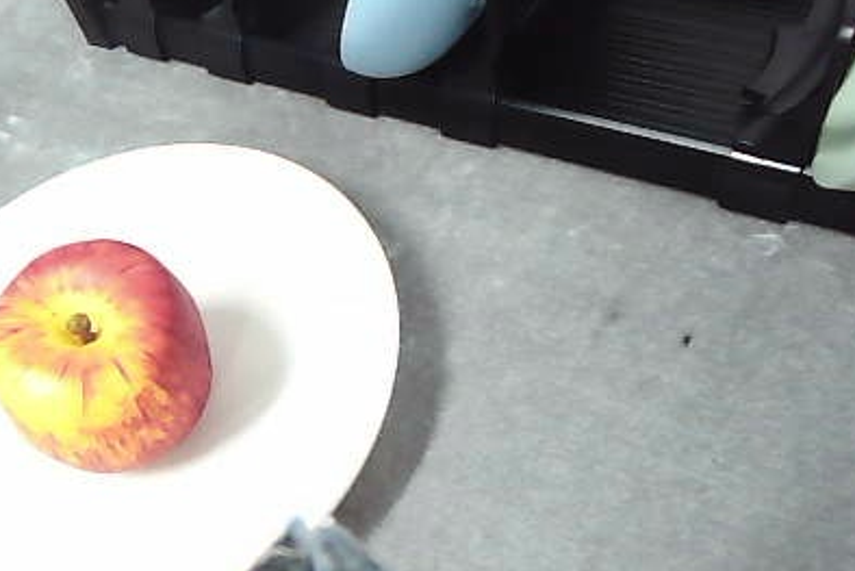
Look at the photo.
Of the rack at (669, 59) and the apple at (100, 370), the more remote from the camera is the rack.
Edge to edge, the apple at (100, 370) spans 7.2 cm.
The bright plate at (18, 548) appears at a camera distance of 32.8 cm.
